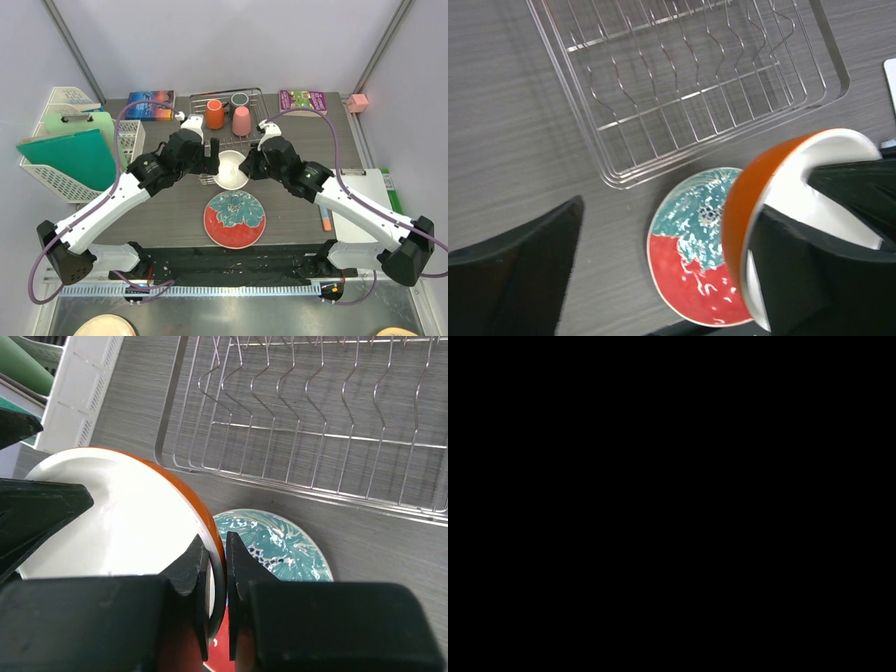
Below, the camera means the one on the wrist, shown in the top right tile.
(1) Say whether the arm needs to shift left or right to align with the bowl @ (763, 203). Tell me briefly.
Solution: Right, as far as I can tell.
